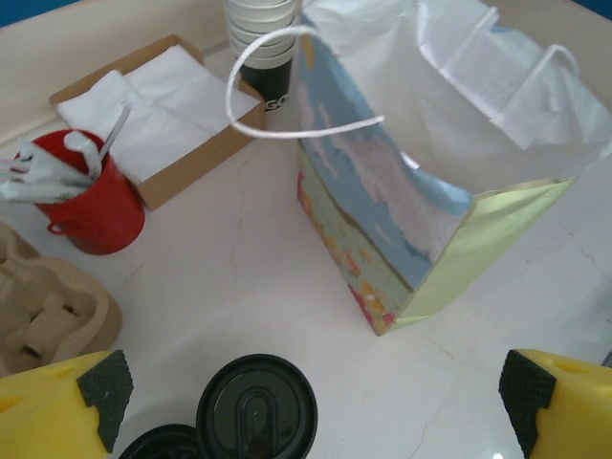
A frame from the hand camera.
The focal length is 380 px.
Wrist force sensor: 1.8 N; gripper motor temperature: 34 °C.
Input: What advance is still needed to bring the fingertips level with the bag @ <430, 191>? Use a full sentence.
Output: The remaining forward travel before the fingers are even with the bag @ <430, 191> is 0.124 m.
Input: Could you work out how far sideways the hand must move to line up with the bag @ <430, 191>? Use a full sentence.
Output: I need to move sideways to line up with the bag @ <430, 191>, and the move is 0.065 m to the right.
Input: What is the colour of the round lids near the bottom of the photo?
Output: The round lids are black.
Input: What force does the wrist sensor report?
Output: 1.8 N
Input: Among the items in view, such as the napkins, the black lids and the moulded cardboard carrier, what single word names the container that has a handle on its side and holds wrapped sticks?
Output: Mug
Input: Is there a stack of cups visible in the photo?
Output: Yes, there is.
